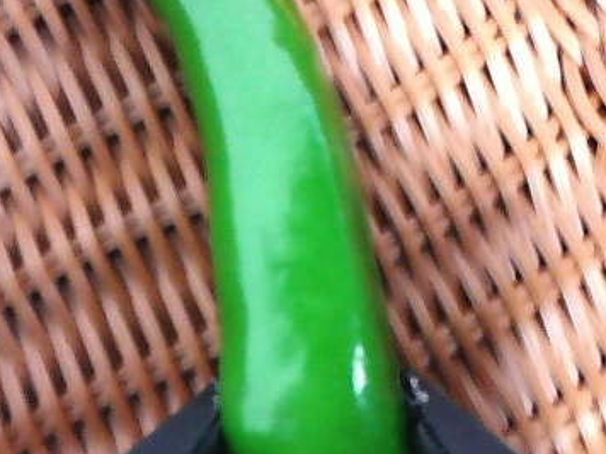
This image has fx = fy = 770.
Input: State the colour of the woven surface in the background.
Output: The woven surface is light brown.
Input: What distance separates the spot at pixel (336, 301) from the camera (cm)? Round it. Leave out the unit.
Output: 11
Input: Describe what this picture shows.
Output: A shiny green pepper lies on a brown woven wicker surface, with dark gripper parts visible at the bottom edge.
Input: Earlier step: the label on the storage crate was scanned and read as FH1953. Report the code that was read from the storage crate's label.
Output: The storage crate's label read FH1953.
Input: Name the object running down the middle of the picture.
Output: A green pepper
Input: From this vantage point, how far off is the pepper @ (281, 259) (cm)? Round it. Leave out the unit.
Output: 11
